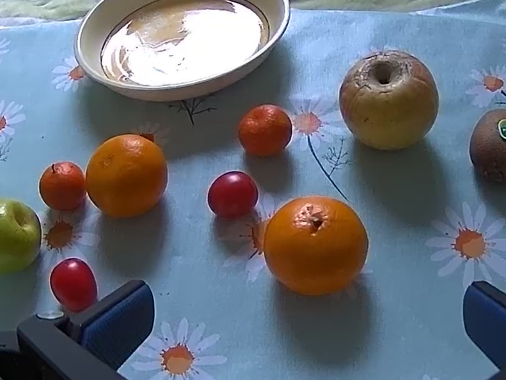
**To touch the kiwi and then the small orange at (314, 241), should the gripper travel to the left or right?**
left

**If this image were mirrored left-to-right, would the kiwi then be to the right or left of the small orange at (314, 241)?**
left

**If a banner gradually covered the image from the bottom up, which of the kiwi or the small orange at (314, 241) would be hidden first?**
the small orange

